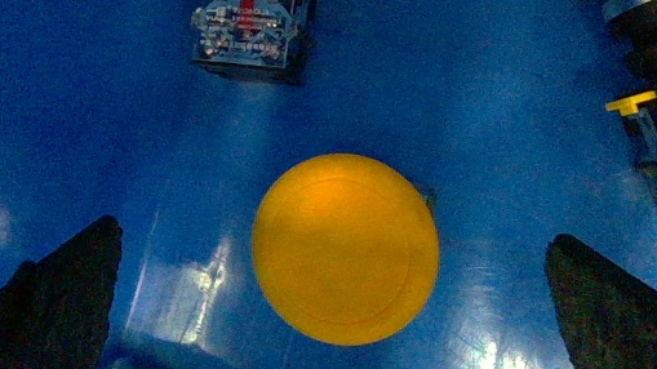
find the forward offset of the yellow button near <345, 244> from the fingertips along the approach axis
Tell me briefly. The yellow button near <345, 244>: 0.3 inches.
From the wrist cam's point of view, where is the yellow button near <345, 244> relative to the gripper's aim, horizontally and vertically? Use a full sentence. The move is 0.2 inches to the right and 0.4 inches down.
